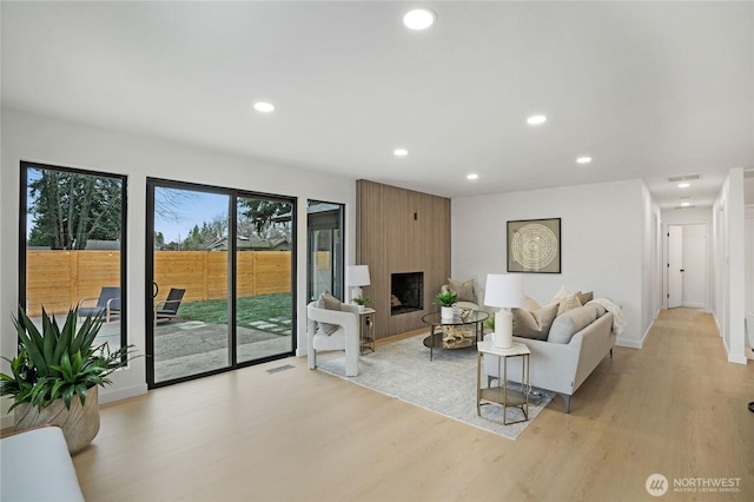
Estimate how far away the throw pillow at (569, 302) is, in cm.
407.0
